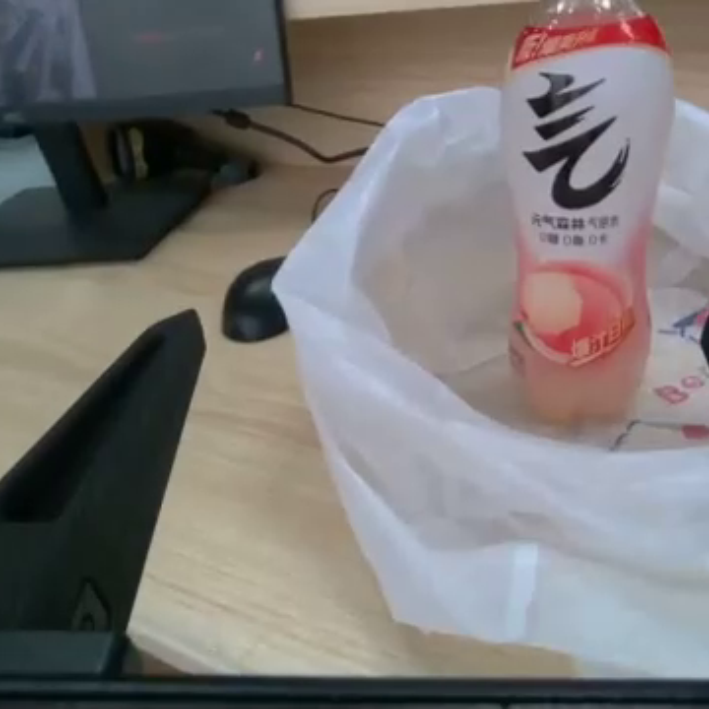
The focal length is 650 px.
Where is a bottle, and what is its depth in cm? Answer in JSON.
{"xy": [585, 97], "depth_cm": 22.6}
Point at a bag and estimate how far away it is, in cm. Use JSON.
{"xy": [581, 542], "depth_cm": 22.0}
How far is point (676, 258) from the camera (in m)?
0.399
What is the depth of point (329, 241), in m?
0.265
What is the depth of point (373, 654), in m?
0.241
